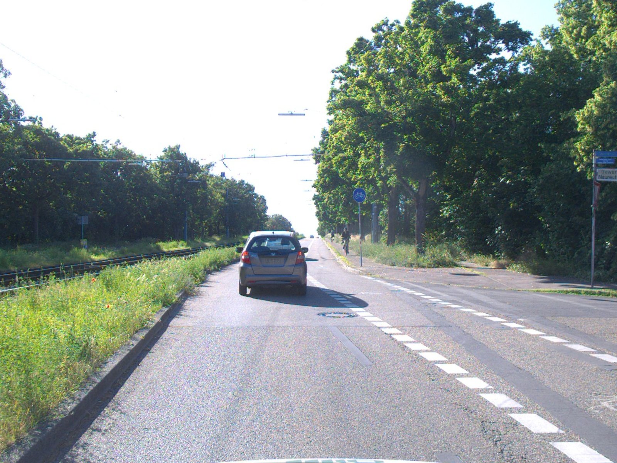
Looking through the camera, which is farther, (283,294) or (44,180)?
(44,180)

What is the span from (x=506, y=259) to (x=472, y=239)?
5.39 meters

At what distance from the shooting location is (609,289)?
16651mm

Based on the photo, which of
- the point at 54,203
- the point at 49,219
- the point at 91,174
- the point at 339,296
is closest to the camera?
the point at 339,296

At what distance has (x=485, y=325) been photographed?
407 inches

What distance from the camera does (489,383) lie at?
20.5ft

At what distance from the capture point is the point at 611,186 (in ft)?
64.4

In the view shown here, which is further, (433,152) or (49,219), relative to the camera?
(49,219)

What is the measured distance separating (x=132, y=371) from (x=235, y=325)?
3.33 meters

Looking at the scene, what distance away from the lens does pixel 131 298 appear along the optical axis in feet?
36.0

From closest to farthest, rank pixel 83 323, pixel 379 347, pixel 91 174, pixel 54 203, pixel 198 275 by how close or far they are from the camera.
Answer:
1. pixel 83 323
2. pixel 379 347
3. pixel 198 275
4. pixel 91 174
5. pixel 54 203

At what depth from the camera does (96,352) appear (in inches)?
258

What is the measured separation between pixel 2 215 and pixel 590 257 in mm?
46918

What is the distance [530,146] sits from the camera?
90.1ft

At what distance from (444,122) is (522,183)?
4169 millimetres

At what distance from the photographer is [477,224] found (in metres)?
30.9

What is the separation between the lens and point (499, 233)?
1078 inches

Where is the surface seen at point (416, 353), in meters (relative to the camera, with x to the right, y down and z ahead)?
(1.36, 1.46, 7.85)

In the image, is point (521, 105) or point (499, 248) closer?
point (521, 105)

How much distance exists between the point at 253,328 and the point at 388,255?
18939 millimetres

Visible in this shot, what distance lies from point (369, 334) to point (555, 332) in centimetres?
294

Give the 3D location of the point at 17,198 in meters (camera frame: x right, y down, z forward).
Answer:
(-27.60, -2.98, 58.70)

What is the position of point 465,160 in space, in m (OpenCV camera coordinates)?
(7.98, -3.47, 31.81)
